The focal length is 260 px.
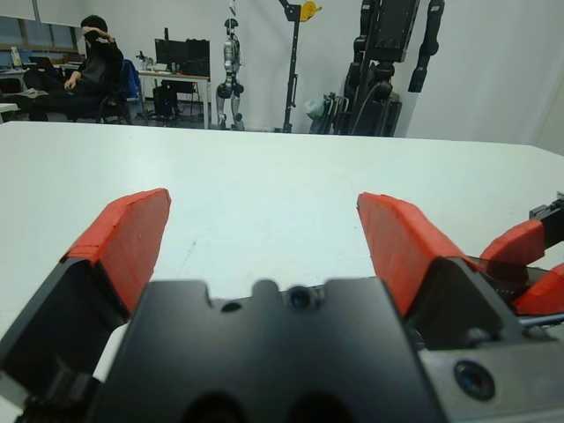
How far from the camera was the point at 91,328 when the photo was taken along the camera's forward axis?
0.246 ft

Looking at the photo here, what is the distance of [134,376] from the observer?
44mm

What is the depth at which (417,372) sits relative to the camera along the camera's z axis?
0.04 m

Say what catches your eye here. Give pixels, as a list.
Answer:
- seated person [92, 61]

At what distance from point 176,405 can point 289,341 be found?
0.02 metres

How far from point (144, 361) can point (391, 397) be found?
0.133ft

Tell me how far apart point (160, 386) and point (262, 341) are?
18mm

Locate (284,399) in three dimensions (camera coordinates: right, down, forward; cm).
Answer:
(0.3, 2.7, 4.1)

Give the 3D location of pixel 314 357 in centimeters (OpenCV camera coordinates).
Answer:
(0.8, 2.3, 4.6)

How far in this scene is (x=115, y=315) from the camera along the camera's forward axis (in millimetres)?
85

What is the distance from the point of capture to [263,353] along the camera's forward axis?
4.6cm

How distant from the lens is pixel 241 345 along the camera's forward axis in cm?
4.7

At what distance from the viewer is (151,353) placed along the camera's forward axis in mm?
47

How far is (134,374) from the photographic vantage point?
0.144 feet

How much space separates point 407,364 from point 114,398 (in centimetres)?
4.8
